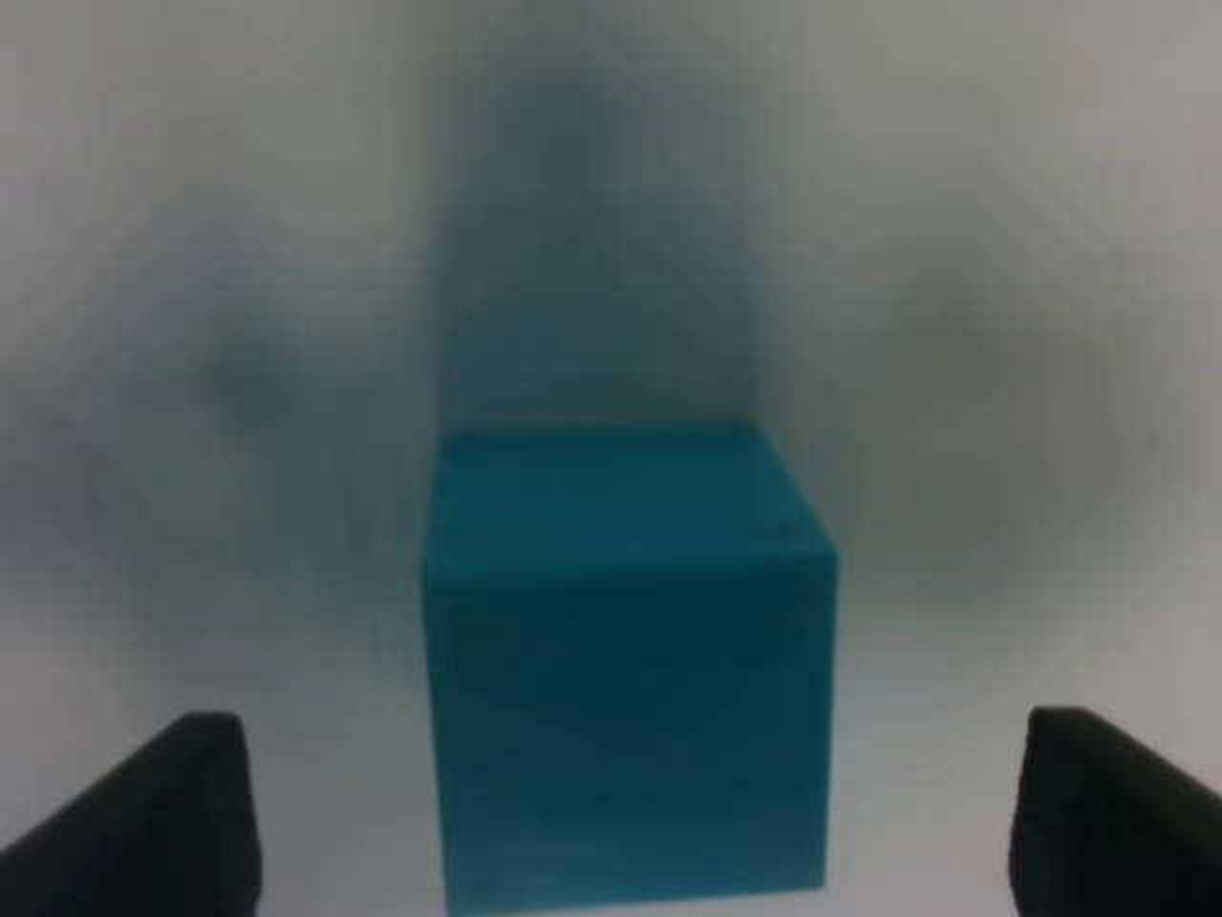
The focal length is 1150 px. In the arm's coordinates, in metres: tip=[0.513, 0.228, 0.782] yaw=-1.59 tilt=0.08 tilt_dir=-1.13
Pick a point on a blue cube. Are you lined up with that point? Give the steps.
Blue cube: at (631, 671)
Where the gripper would land: (653, 748)
Gap right in the image ≈ -0.002 m
Gap up in the image ≈ 0.014 m
Image right, in the arm's axes = (cos(yaw), sin(yaw)) = (cos(-1.59), sin(-1.59)) = (-0.019, -1.000)
Image up, in the arm's axes = (-sin(yaw), cos(yaw)) = (1.000, -0.019)
Move = gap right × image right + gap up × image up = -0.002 × (-0.019, -1.000) + 0.014 × (1.000, -0.019) = (0.014, 0.002) m
Goal = tip + move = (0.513, 0.228) + (0.014, 0.002) = (0.527, 0.230) m
Distance to move = √(0.014² + 0.002²) = 0.014 m
Lined up (within 0.02 m)? 0.014 < 0.02, so yes
